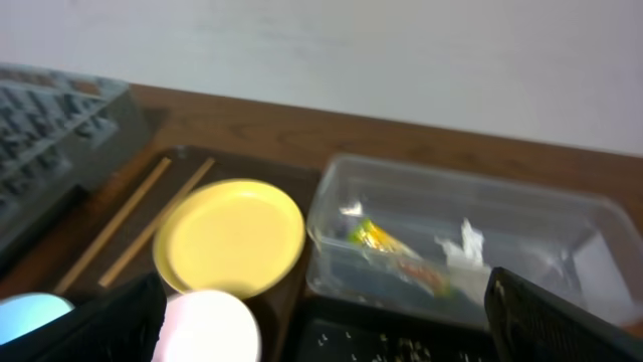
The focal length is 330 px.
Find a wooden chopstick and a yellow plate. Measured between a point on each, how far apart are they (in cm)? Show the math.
Wooden chopstick: at (108, 278), depth: about 38.6 cm
Yellow plate: at (228, 240), depth: about 42.4 cm
Offset across the image: about 14.0 cm
Depth offset = 42.4 - 38.6 = 3.8 cm
Straight-line distance = sqrt(offset across the image^2 + depth offset^2) = sqrt(14.0^2 + 3.8^2) = 14.5 cm
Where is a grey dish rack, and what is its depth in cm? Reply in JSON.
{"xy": [72, 125], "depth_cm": 44.9}
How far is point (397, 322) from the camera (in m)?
0.325
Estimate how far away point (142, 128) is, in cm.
57.1
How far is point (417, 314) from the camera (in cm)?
35.2
